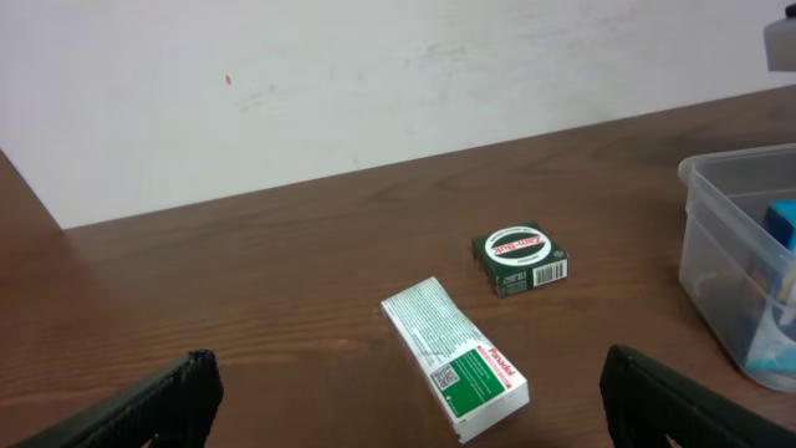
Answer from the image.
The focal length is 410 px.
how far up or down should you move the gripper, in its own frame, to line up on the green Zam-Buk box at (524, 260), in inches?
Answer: You'd move 4.0 inches down.
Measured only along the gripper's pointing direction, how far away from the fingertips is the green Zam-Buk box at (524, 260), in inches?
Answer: Close to 8.6 inches.
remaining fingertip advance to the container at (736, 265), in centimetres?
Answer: 12.8 centimetres ahead.
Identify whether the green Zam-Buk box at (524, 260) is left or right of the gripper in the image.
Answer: That's right.
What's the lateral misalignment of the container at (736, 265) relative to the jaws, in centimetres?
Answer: Best guess: 19.6 centimetres right.
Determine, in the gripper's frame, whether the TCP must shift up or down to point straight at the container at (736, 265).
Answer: Go down.
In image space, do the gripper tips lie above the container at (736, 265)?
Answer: No.
